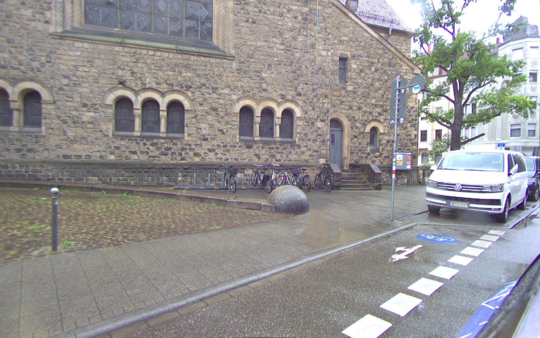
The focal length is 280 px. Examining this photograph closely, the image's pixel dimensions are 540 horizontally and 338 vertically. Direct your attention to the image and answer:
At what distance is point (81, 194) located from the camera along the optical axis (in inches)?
339

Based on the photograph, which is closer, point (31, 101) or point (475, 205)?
point (475, 205)

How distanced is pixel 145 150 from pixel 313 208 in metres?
7.67

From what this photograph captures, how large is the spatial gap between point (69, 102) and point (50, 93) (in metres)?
0.67

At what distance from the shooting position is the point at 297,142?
45.4 feet

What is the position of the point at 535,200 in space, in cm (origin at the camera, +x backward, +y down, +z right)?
(-1182, 140, 1140)

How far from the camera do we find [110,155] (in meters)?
11.5

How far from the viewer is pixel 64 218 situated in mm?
5892

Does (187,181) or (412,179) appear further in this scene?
(412,179)

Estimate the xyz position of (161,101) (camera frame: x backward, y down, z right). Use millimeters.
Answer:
(-12035, -2673, -4502)

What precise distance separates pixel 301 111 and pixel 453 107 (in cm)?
3442

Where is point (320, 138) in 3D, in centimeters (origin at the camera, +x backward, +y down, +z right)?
(-1413, -134, 275)

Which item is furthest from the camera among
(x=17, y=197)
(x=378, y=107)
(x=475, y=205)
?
(x=378, y=107)

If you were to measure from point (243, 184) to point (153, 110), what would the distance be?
509 cm

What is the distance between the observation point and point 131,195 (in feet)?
29.1

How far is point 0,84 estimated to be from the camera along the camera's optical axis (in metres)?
10.4

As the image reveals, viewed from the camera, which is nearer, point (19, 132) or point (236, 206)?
point (236, 206)

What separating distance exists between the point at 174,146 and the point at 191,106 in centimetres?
182

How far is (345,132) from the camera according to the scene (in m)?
15.8

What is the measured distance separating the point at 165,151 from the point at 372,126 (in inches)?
449

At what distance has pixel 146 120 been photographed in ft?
40.1

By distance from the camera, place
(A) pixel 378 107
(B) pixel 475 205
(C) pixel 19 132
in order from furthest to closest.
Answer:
(A) pixel 378 107 → (C) pixel 19 132 → (B) pixel 475 205

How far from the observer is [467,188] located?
24.1 feet
